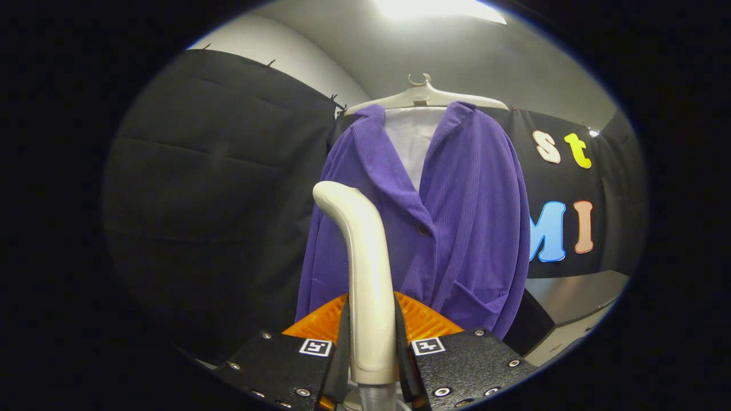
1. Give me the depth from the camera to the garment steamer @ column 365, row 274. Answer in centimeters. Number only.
11.8
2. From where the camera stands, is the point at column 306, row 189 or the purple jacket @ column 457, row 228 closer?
purple jacket @ column 457, row 228
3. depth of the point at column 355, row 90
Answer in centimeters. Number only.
225.6
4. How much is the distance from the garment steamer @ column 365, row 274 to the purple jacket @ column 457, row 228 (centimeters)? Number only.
16.1
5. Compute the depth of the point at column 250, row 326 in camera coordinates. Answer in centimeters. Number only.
58.1
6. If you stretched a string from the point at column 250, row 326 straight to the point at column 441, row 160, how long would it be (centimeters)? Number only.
102.8
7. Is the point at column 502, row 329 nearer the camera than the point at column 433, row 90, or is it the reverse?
point at column 502, row 329
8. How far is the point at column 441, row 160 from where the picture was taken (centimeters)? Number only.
25.8
